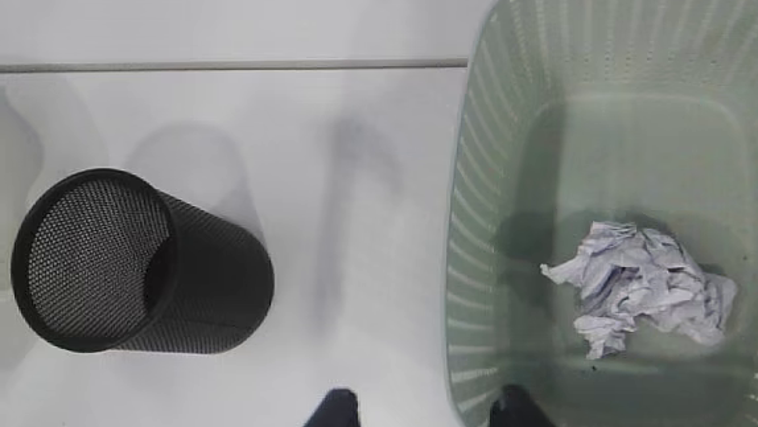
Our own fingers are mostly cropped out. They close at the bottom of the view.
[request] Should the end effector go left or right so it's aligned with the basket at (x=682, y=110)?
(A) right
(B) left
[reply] (A) right
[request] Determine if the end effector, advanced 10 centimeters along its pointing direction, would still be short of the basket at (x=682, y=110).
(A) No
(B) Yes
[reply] (B) Yes
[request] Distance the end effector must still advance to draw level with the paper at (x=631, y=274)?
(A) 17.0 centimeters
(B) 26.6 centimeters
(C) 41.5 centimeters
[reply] (A) 17.0 centimeters
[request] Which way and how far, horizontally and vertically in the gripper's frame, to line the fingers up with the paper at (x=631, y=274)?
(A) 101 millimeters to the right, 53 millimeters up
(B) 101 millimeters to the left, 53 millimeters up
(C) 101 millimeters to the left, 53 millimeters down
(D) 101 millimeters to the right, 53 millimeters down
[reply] (D) 101 millimeters to the right, 53 millimeters down
